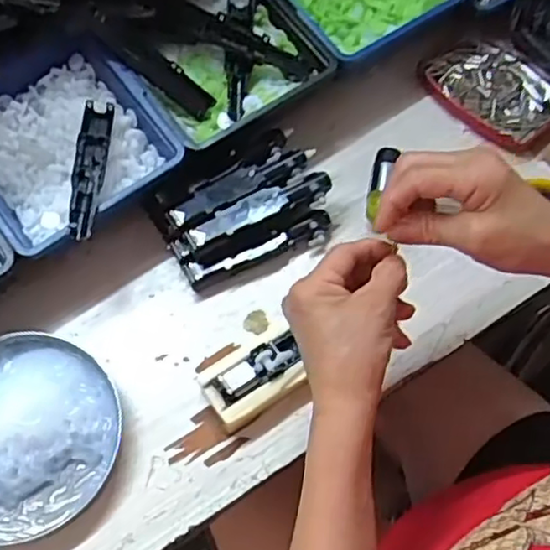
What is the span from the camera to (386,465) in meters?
0.908

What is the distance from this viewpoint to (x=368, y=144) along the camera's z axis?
1.891 feet

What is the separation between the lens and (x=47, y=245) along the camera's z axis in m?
0.472

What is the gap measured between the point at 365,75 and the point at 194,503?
0.379 metres

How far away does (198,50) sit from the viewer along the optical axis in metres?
0.562

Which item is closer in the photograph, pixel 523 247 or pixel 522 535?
pixel 522 535

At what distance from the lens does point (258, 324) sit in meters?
0.499

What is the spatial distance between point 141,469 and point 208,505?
0.053 meters

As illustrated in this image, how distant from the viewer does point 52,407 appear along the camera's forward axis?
1.493 ft

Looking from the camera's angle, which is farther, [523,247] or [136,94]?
[136,94]

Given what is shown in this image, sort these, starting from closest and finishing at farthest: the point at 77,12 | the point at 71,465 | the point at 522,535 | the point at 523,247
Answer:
the point at 522,535, the point at 523,247, the point at 71,465, the point at 77,12

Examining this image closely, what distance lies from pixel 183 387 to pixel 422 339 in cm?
17.9

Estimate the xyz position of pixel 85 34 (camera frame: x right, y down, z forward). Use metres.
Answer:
(-0.147, -0.186, 0.526)

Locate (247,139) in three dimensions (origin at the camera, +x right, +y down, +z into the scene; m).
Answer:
(-0.022, -0.106, 0.536)

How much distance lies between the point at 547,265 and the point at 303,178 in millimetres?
209

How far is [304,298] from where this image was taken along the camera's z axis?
14.94 inches

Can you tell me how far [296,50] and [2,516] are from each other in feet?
1.360

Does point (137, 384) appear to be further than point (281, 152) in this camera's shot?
No

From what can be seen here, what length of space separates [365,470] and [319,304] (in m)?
0.094

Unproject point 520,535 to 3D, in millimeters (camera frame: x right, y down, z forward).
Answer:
(112, 119, 301)

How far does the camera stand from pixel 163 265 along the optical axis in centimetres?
52.4

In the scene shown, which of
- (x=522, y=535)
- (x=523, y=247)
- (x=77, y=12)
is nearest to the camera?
(x=522, y=535)

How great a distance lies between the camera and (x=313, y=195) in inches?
20.47
